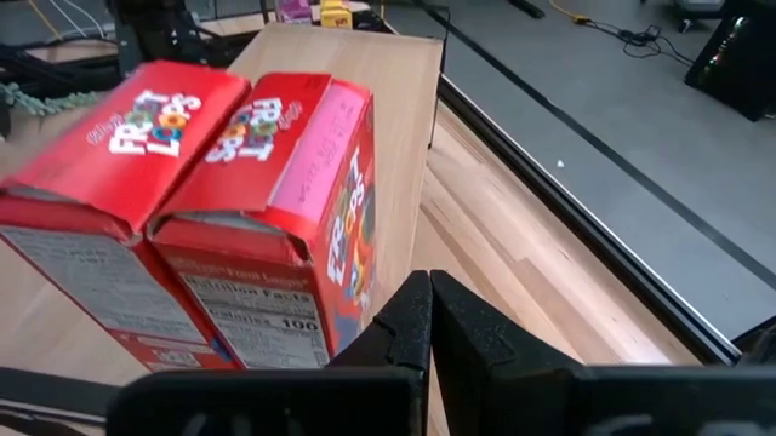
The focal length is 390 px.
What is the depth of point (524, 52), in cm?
263.0
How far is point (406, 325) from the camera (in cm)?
7.2
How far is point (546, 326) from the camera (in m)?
0.374
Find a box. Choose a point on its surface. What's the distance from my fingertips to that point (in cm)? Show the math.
Where the fingertips would meet: at (433, 285), depth ~ 10.9 cm
Box: at (81, 198), depth ~ 9.0 cm
Ahead = object depth - fingertip depth = 9.0 - 10.9 = -1.9 cm
Right of the fingertips ~ -8.3 cm
Down from the fingertips ~ -2.3 cm
Total distance = sqrt(ahead**2 + right**2 + down**2) = sqrt((-1.9)**2 + (-8.3)**2 + (-2.3)**2) = 8.8 cm
